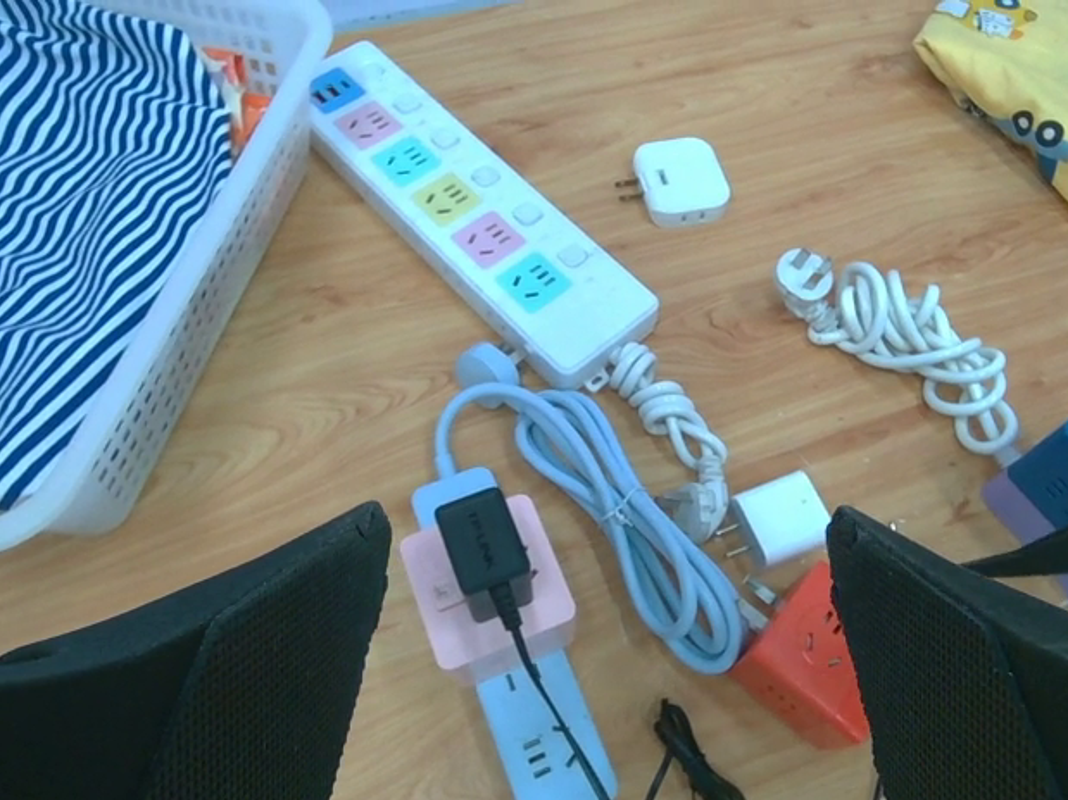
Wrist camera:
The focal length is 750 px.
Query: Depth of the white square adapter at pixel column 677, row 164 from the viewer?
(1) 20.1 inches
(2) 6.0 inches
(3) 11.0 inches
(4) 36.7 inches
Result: 1
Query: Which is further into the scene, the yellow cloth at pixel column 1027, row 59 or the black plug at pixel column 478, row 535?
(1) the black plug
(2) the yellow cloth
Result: 2
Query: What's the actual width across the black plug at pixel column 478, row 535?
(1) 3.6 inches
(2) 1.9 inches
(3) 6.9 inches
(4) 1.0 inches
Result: 4
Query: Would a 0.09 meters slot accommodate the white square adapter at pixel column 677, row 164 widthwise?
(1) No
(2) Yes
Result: 2
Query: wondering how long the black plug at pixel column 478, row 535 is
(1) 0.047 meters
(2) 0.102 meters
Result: 1
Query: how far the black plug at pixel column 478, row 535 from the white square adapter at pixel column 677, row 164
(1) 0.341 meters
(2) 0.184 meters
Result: 1
